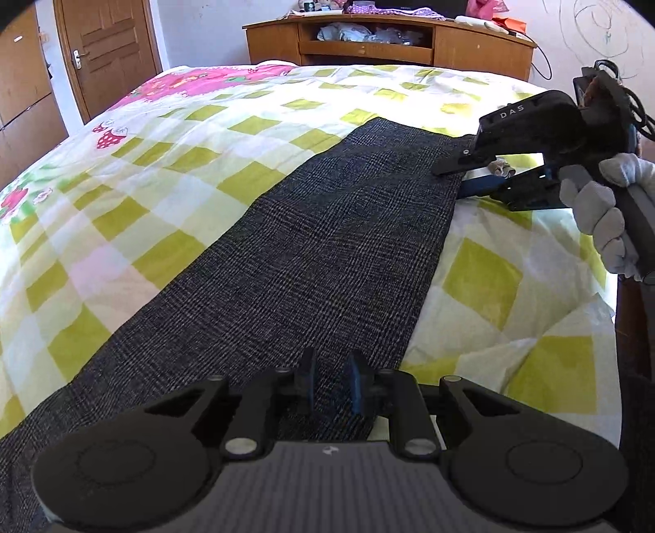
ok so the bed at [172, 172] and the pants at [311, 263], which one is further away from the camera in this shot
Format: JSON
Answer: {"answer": "bed"}
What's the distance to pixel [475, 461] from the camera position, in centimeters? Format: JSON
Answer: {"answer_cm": 5.1}
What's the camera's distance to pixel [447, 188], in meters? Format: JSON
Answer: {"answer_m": 0.255}
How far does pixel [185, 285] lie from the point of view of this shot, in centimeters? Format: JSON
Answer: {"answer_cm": 20.1}
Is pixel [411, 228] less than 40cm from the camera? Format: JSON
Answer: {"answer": true}
